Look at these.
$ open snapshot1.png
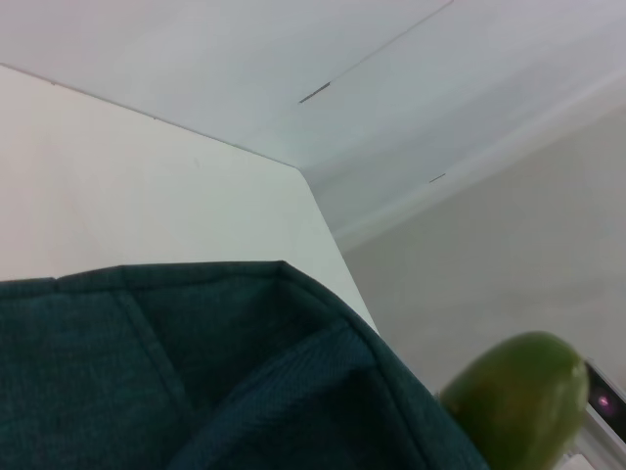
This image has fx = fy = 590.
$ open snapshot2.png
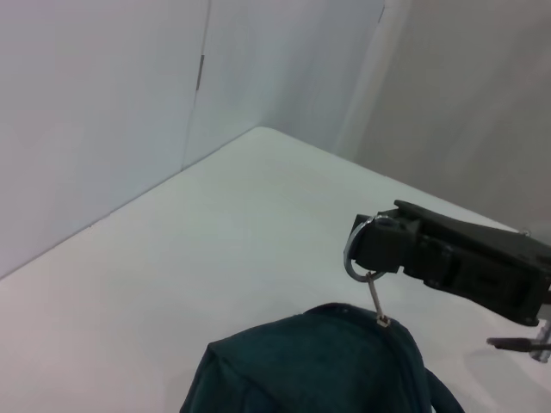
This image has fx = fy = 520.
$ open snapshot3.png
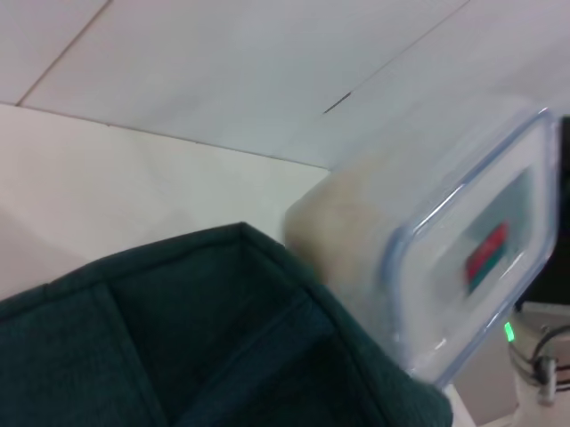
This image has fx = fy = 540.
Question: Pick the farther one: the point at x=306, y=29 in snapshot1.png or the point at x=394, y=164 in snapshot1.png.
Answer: The point at x=394, y=164 in snapshot1.png

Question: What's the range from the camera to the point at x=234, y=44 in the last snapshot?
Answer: Roughly 48.8 centimeters

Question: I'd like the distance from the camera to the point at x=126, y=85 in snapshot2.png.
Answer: Roughly 47.1 centimeters

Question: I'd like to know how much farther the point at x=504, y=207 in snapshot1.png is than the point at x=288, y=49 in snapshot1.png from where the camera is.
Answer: Roughly 94.4 centimeters

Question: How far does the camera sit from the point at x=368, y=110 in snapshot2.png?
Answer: Roughly 143.6 centimeters

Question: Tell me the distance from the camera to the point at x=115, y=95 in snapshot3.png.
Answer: Roughly 47.6 centimeters

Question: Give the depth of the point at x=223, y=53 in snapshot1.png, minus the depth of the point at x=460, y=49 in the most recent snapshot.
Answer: -16.2 centimeters

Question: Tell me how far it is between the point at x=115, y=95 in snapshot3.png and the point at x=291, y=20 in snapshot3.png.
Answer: Roughly 17.1 centimeters

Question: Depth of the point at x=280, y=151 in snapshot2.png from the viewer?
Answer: Roughly 75.6 centimeters

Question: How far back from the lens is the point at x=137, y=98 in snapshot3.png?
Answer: Roughly 49.4 centimeters

